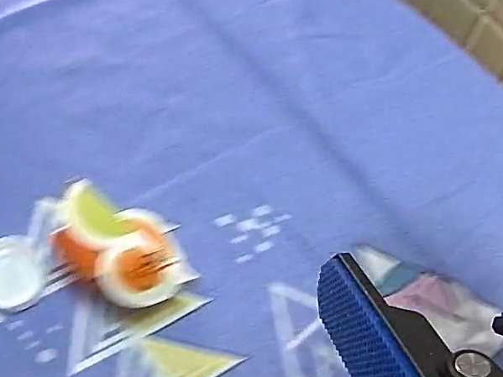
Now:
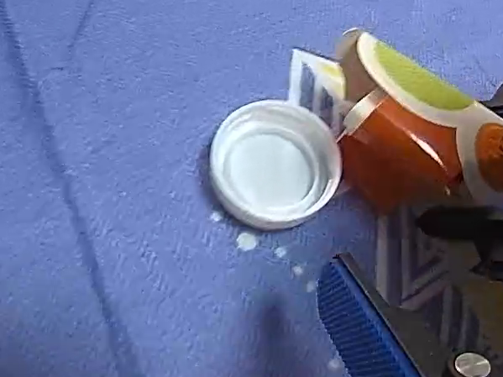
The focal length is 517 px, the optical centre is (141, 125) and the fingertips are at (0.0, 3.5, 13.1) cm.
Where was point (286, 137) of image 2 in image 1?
[19, 259]
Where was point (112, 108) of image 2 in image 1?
out of view
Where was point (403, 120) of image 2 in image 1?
[73, 248]
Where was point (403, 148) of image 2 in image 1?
[78, 264]
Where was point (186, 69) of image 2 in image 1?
out of view
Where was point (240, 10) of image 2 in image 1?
[11, 173]
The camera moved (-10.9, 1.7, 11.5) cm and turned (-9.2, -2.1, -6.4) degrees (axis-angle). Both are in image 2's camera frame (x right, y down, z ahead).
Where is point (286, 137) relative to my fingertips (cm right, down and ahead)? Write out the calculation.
In image 1: (19, 259)
Lens distortion: small
Corrected for the turn = (19, 259) rotated by (9.2, 2.1, 6.4) degrees = (33, 160)
Shift in x = 33 - 286 = -253 px
Pixels from centre = 33 - 141 = -108 px
Depth = (focal length * move right - pixels from centre * move ahead) / shift = (517 * (-10.9) - (-108) * 11.5) / (-253) = (-5635.3 - (-1242)) / (-253) = -4393.3 / (-253) = 17.4 cm
Right of the camera = (x - centre x) * depth / focal length = (286 - 141) * 17.4 / 517 = 4.9 cm
Down from the camera = (y - centre y) * depth / focal length = (137 - 125) * 17.4 / 517 = 0.4 cm
From the fingertips = (right, down, depth) - fingertips = (4.9, 0.4, 17.4) - (0.0, 3.5, 13.1) = (4.9, -3.1, 4.3) cm
If I closed now, would that point be between the fingertips? no
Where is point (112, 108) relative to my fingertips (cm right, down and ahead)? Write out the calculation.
In image 1: out of view, so can't triangulate
Depth ≈ 17.8 cm
Right of the camera = (x - centre x) * depth / focal length = (112 - 141) * 17.8 / 517 = -1.0 cm
Down from the camera = (y - centre y) * depth / focal length = (108 - 125) * 17.8 / 517 = -0.6 cm
From the fingertips = (right, down, depth) - fingertips = (-1.0, -0.6, 17.8) - (0.0, 3.5, 13.1) = (-1.0, -4.1, 4.7) cm
If I closed now, would that point be between the fingertips? no
